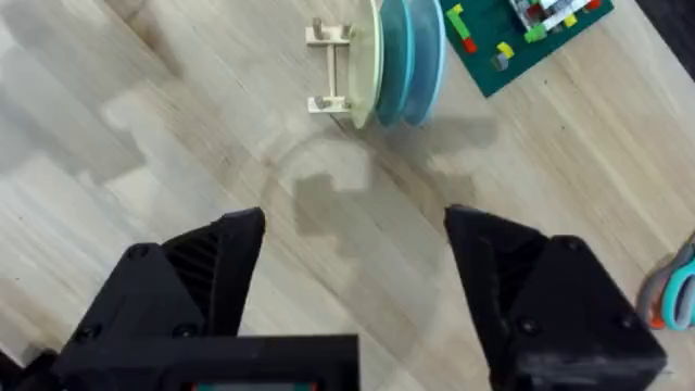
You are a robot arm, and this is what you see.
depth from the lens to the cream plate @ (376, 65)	29.8 cm
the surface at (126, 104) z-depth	41.0 cm
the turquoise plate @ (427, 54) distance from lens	32.0 cm
